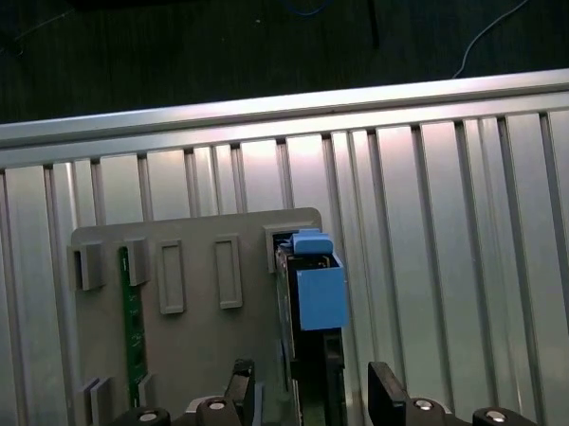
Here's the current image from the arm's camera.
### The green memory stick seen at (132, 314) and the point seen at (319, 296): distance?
From the green memory stick seen at (132, 314) to the point seen at (319, 296) it is 188 mm.

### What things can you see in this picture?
I can see a grey holder board, a thin green circuit board, a black item with a bright blue part, dark gripper fingers and a few thin cables.

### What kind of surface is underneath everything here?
It is a silvery metal surface with long parallel grooves, and the area beyond its edge is dark.

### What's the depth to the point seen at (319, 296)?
The distance from the camera to the point seen at (319, 296) is 161 mm.

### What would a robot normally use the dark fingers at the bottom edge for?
They are normally used for gripping and holding objects.

